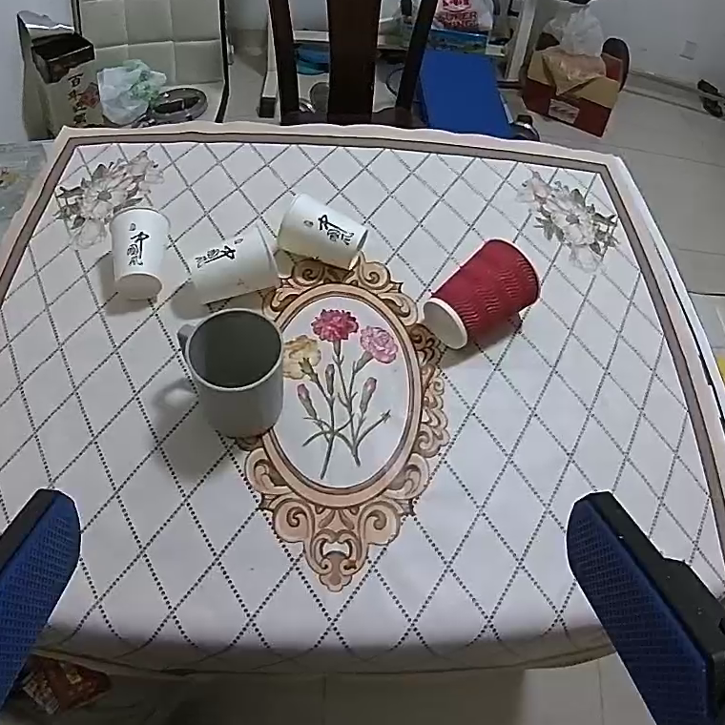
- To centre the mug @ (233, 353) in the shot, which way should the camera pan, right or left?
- left
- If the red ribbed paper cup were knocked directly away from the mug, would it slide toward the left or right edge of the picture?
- right
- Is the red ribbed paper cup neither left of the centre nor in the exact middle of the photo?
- yes
